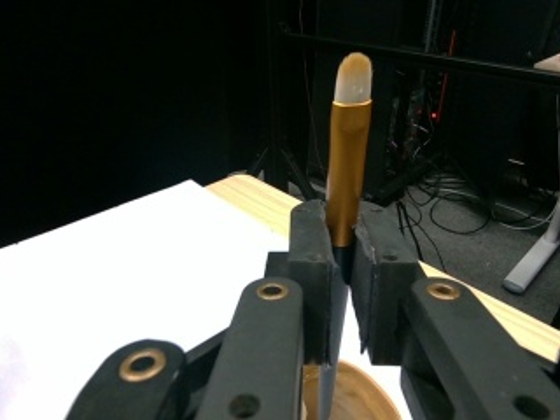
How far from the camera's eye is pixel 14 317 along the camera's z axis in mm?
385

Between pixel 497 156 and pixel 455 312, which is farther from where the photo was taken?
pixel 497 156

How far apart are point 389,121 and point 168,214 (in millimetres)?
1286

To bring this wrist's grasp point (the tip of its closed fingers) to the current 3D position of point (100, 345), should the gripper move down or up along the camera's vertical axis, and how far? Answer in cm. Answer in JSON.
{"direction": "down", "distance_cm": 11.6}

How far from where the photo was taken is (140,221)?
1.718 feet

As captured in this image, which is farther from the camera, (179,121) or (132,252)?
(179,121)

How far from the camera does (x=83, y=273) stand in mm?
438

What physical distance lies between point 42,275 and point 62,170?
73.0 centimetres

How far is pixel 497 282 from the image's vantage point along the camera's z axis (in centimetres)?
132.0

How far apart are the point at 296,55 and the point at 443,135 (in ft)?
3.144

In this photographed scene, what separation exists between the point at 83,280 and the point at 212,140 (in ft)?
3.475

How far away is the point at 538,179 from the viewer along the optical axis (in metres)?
1.704

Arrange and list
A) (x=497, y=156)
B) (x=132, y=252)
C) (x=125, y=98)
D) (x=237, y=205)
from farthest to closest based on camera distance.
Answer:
(x=497, y=156) > (x=125, y=98) > (x=237, y=205) > (x=132, y=252)

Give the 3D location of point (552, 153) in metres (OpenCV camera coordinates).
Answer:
(1.217, -0.255, 1.615)

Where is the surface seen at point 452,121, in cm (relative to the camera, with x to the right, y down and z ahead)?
(89.2, -45.8, 190.7)

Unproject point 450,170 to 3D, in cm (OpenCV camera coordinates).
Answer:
(93.1, -21.5, 201.4)

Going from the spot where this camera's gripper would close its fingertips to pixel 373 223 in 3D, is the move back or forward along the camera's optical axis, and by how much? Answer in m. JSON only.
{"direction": "back", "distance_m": 0.017}

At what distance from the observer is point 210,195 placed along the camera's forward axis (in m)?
0.581

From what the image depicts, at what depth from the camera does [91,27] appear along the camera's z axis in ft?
3.290

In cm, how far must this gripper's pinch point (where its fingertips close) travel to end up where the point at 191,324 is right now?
29.5

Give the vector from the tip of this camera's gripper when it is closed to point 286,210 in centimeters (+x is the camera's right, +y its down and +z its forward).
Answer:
(-0.6, -0.5, 45.9)

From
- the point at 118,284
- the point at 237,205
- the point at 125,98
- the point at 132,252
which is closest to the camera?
the point at 118,284

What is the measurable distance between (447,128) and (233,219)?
174.6 centimetres

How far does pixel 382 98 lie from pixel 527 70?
30.39 inches

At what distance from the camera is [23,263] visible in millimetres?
457

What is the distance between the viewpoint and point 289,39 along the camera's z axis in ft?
4.045

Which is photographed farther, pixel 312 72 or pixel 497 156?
pixel 497 156
